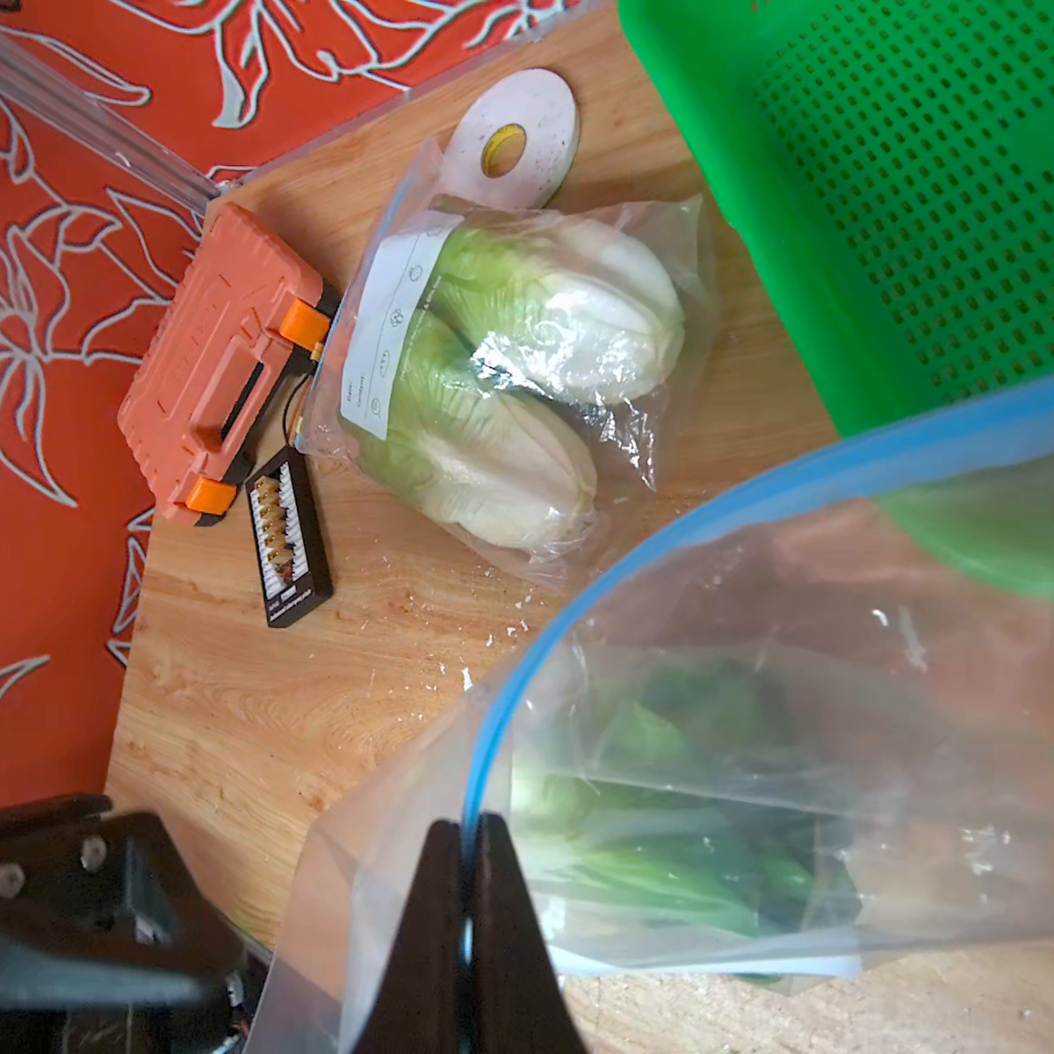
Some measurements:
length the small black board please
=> Approx. 145 mm.
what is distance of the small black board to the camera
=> Approx. 528 mm.
